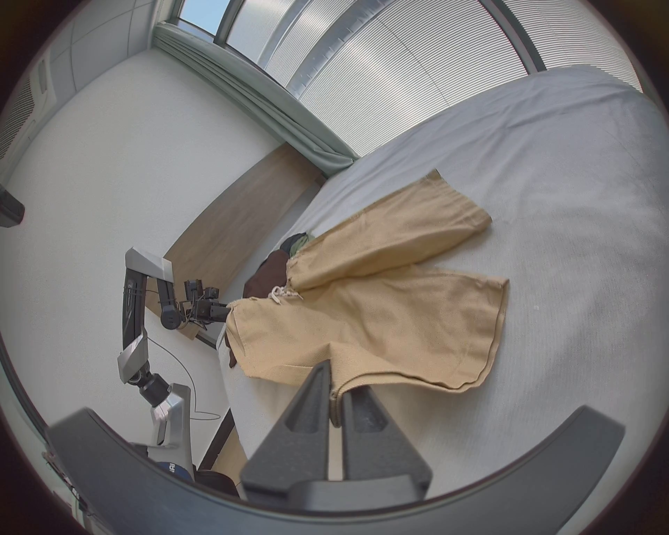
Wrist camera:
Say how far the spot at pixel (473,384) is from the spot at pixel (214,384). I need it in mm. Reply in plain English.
Straight-line distance, the spot at pixel (473,384) to the spot at pixel (214,384): 1219 mm.

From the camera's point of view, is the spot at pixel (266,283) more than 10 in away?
Yes

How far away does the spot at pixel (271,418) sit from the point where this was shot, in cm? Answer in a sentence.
The depth of the spot at pixel (271,418) is 23.5 cm.

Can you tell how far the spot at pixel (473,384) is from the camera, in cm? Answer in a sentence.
Looking through the camera, the spot at pixel (473,384) is about 10.3 cm away.

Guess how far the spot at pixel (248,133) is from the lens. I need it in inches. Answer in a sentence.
From where the picture was taken, the spot at pixel (248,133) is about 43.1 in away.

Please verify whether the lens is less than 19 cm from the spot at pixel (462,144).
No

